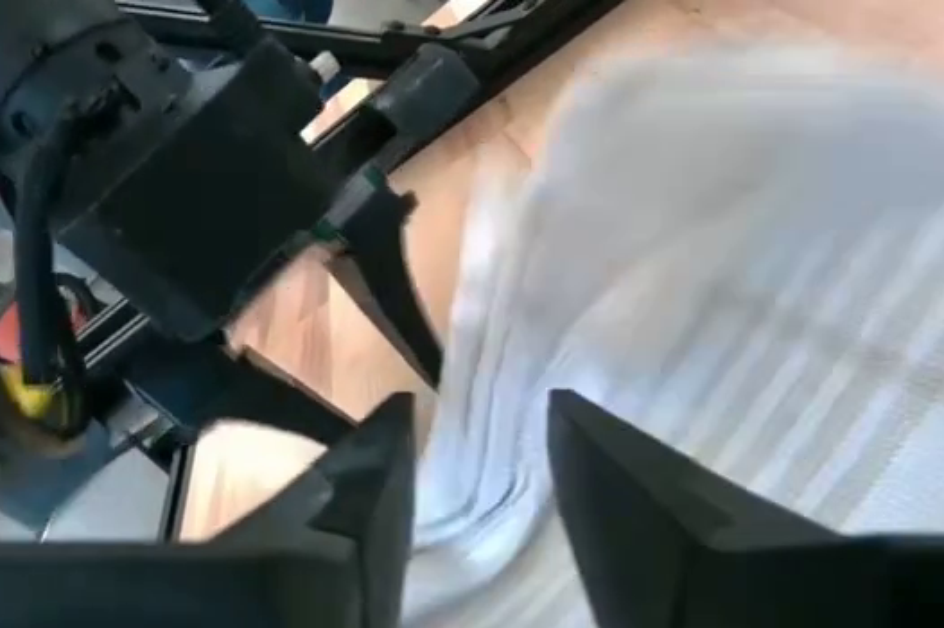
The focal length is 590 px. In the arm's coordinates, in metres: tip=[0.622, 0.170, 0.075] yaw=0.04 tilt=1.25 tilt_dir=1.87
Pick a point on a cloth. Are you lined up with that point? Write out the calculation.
Cloth: pixel (736, 271)
Going straight down, the gripper lands at: (633, 556)
Offset right in the picture ≈ 0.053 m
Offset up in the picture ≈ 0.072 m
Picture right, in the arm's axes = (cos(yaw), sin(yaw)) = (cos(0.04), sin(0.04)) = (0.999, 0.040)
Picture up, in the arm's axes = (-sin(yaw), cos(yaw)) = (-0.040, 0.999)
Move = offset right × picture right + offset up × picture up = 0.053 × (0.999, 0.040) + 0.072 × (-0.040, 0.999) = (0.050, 0.074) m
New position = tip + move = (0.622, 0.170) + (0.050, 0.074) = (0.672, 0.244) m
Length of the move = √(0.050² + 0.074²) = 0.089 m
Lined up (within 0.02 m)? 0.089 ≥ 0.02, so no
